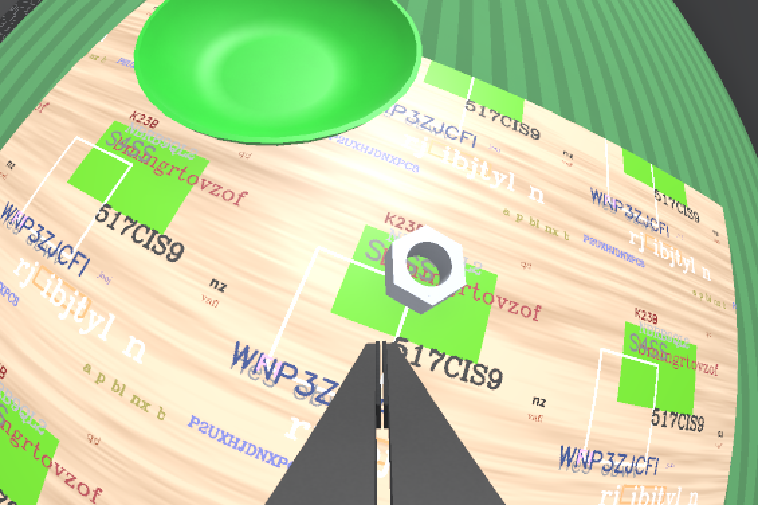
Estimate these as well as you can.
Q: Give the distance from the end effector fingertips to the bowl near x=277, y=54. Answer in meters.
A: Around 0.196 m
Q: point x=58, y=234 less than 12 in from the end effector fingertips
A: Yes
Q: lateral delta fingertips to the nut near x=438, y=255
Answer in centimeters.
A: Right: 2.7 cm
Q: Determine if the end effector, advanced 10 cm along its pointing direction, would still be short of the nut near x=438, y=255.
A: No
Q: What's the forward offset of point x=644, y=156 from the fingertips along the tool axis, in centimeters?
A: Around 17.2 cm
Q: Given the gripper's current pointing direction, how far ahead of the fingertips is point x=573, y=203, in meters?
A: Around 0.124 m
